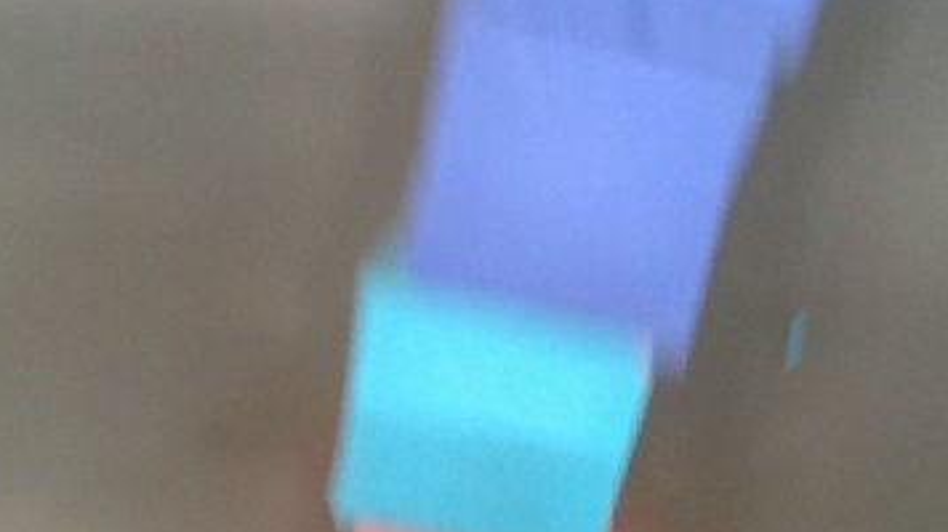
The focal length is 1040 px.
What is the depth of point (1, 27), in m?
0.267
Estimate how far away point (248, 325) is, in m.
0.286
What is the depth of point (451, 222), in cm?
21.1
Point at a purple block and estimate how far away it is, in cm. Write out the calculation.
Pixel: (576, 171)
Opposite edges: (428, 125), (719, 229)
Apparent size = √((719 − 428)² + (229 − 125)²) = 309 px
Real size ≈ 6.1 cm
Depth = focal length × real size ÷ apparent size = 1040 × 6.1 ÷ 309 = 20.5 cm
